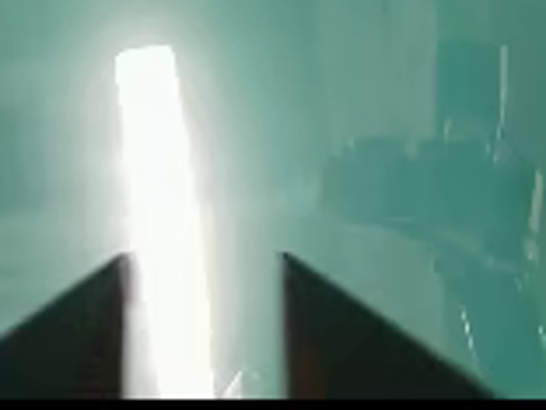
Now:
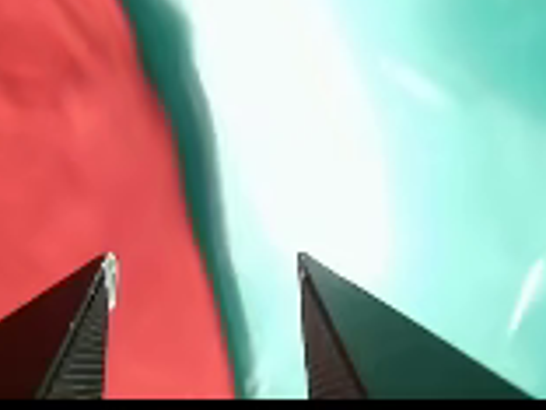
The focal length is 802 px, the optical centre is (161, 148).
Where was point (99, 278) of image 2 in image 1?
on the gripper
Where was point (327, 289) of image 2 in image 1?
on the gripper
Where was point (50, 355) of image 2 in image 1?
on the gripper
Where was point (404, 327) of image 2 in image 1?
on the gripper
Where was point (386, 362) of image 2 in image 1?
on the gripper
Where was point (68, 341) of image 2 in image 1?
on the gripper
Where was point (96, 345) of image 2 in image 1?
on the gripper
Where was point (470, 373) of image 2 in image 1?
on the gripper
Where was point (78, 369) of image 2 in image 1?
on the gripper
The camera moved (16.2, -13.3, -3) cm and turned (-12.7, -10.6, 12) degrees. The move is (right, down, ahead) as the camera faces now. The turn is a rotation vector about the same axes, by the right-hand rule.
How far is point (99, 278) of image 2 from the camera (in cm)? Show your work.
Match in image 1: it moves with the camera, so can't triangulate
Depth by eye ≈ 15.2 cm
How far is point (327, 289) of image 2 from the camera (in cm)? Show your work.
Match in image 1: it moves with the camera, so can't triangulate
Depth by eye ≈ 15.0 cm
